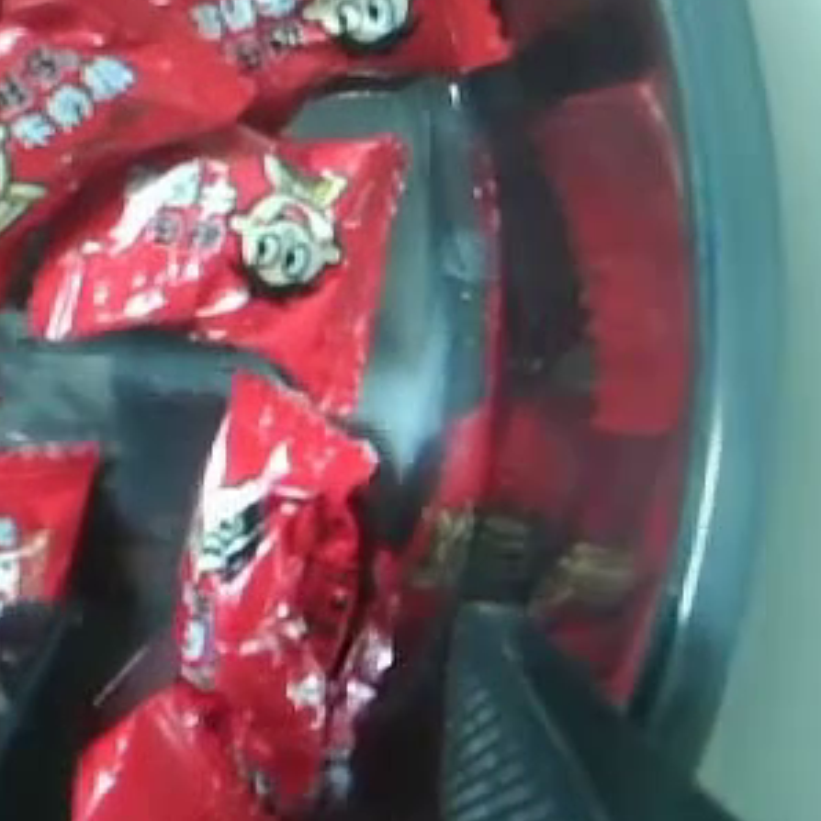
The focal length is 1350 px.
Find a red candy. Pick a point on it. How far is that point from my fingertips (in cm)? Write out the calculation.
Where the fingertips would meet: pixel (271, 706), depth ~ 12.0 cm
Red candy: pixel (246, 243), depth ~ 16.1 cm
Ahead = object depth - fingertip depth = 16.1 - 12.0 = 4.1 cm
Right of the fingertips ~ -0.3 cm
Down from the fingertips ~ -4.4 cm
Total distance = sqrt(ahead**2 + right**2 + down**2) = sqrt(4.1**2 + (-0.3)**2 + (-4.4)**2) = 6.0 cm
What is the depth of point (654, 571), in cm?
13.9
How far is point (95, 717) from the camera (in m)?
0.171
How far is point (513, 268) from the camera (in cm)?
16.7
